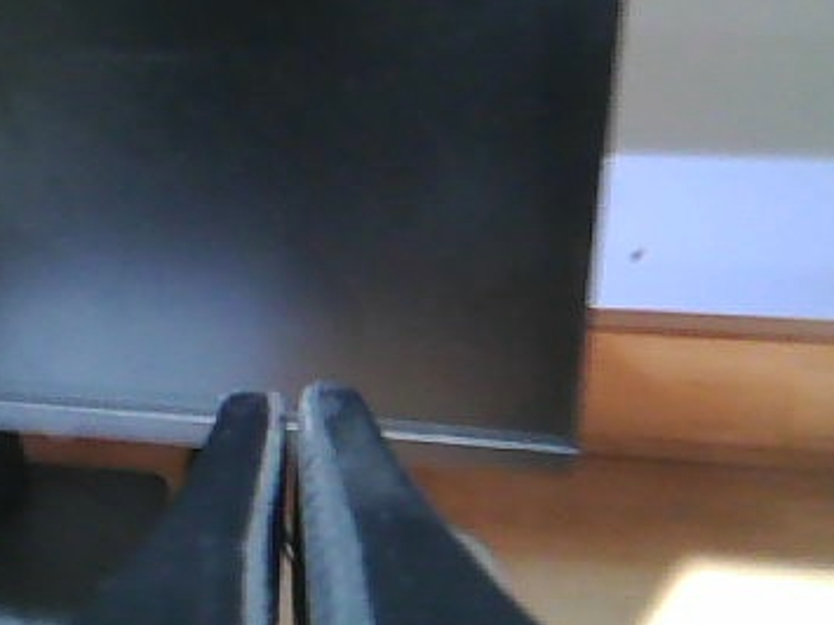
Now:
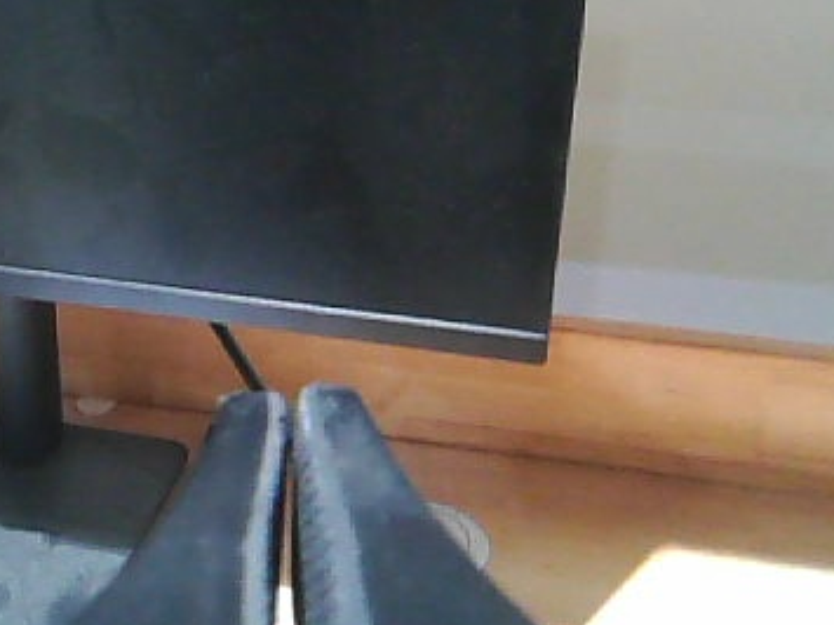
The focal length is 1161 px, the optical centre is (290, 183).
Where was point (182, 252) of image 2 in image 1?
[139, 370]
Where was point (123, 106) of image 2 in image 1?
[49, 215]
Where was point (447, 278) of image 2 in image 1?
[456, 388]
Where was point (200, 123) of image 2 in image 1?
[146, 231]
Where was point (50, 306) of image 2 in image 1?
out of view
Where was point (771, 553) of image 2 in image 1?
[807, 557]
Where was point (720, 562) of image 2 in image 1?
[753, 575]
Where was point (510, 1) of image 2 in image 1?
[521, 80]
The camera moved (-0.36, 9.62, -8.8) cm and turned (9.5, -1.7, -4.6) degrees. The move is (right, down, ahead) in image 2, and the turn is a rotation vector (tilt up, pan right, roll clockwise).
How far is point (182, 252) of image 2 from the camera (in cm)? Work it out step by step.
Match in image 1: (139, 370)
Lens distortion: small
Corrected for the turn = (139, 370) rotated by (-9.5, 1.7, 4.6) degrees = (146, 561)
Shift in y = 561 - 252 = 309 px
Pixels from centre = 561 - 183 = 378 px
Depth = (focal length * move down - pixels from centre * move ahead) / shift = (1161 * 9.62 - 378 * (-8.8)) / 309 = (11168.82 - (-3326.4)) / 309 = 14495.22 / 309 = 46.9 cm
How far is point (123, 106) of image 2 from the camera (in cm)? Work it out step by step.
Match in image 1: (49, 215)
Lens distortion: small
Corrected for the turn = (49, 215) rotated by (-9.5, 1.7, 4.6) degrees = (71, 391)
Shift in y = 391 - 106 = 285 px
Pixels from centre = 391 - 183 = 208 px
Depth = (focal length * move down - pixels from centre * move ahead) / shift = (1161 * 9.62 - 208 * (-8.8)) / 285 = (11168.82 - (-1830.4)) / 285 = 12999.22 / 285 = 45.6 cm
